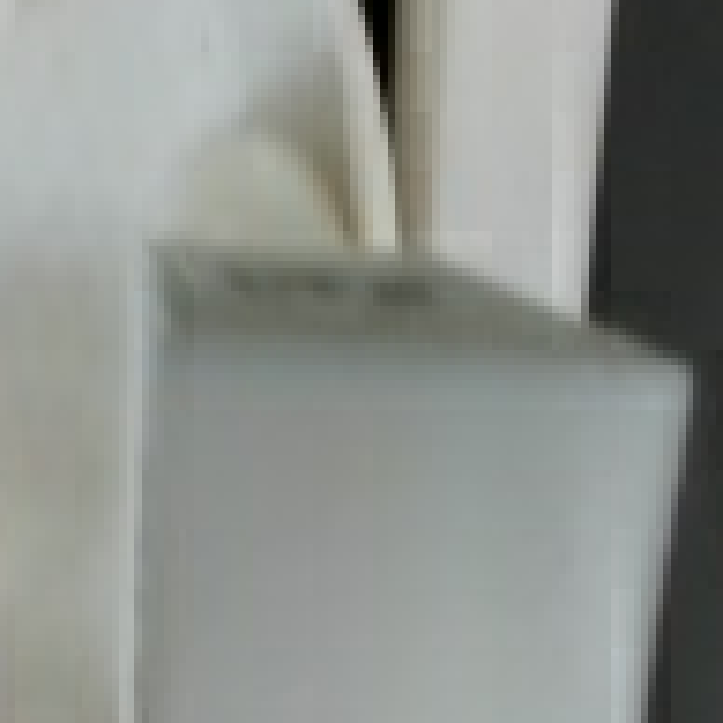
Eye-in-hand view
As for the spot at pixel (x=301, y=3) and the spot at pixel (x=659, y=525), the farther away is the spot at pixel (x=301, y=3).
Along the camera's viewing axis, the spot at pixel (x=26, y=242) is 16.4 cm out.
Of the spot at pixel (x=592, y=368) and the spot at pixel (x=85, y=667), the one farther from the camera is the spot at pixel (x=85, y=667).
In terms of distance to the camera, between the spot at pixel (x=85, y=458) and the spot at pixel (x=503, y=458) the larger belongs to the spot at pixel (x=85, y=458).
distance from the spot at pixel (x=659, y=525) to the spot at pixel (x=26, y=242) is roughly 10.7 cm
